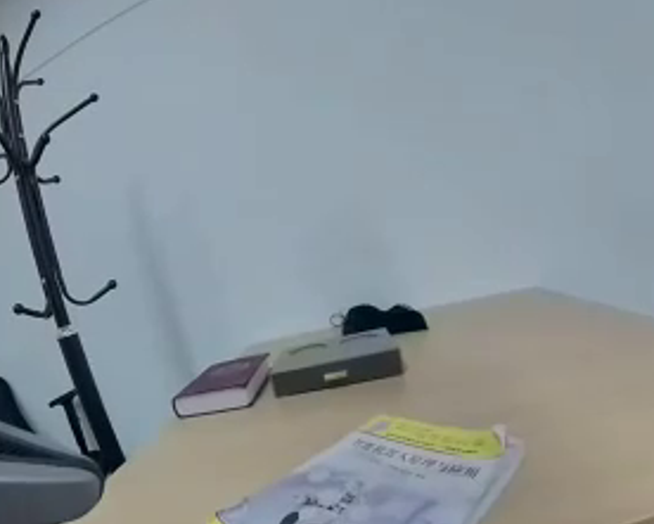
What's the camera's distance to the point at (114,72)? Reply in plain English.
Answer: The point at (114,72) lies at roughly 1.23 meters from the camera.
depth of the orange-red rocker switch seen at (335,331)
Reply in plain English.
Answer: There isn't an orange-red rocker switch in this view.
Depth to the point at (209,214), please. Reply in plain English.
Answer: The camera sees the point at (209,214) at a depth of 1.22 meters.
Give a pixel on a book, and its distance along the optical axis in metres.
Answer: (385,482), 0.28 meters
